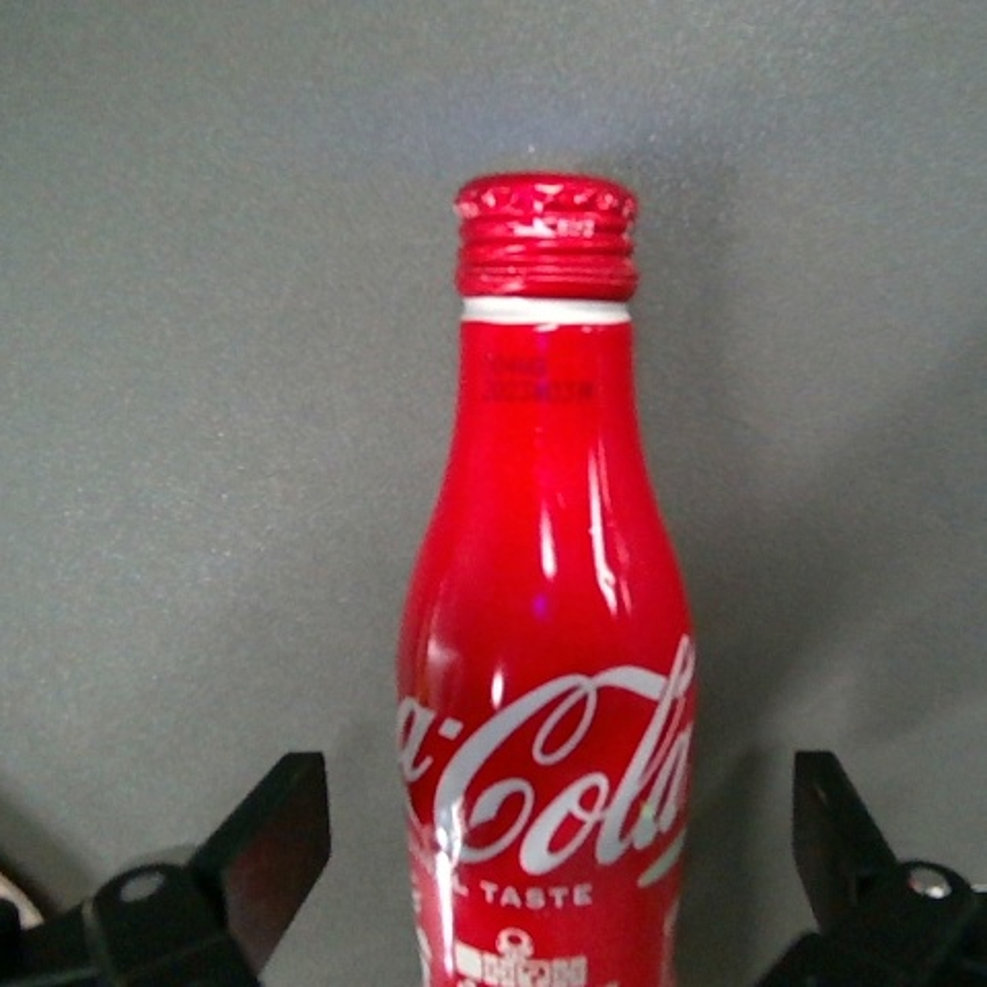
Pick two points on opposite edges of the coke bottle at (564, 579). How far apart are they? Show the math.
Physical size ≈ 4.1 cm
Opposite edges: (412, 579), (679, 579)
Size in pixels = 679 − 412 = 267 px
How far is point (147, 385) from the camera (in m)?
0.16
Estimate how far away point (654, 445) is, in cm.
15.7
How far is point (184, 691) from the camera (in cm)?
17.2
